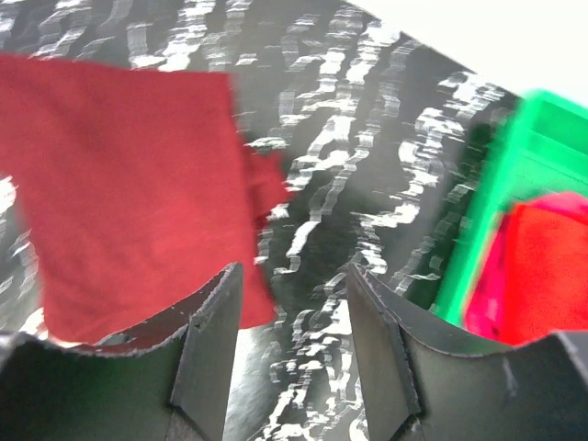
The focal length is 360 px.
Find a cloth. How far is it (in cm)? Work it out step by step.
Pixel: (143, 192)
Opposite edges: (19, 198), (286, 198)
Size in the image = 286 - 19 = 267 px
Actual size: about 29.5 cm
Depth = focal length * actual size / size in the image = 360 * 29.5 / 267 = 39.8 cm
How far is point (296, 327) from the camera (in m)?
0.420
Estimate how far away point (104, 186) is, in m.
0.387
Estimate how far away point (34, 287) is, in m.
0.395
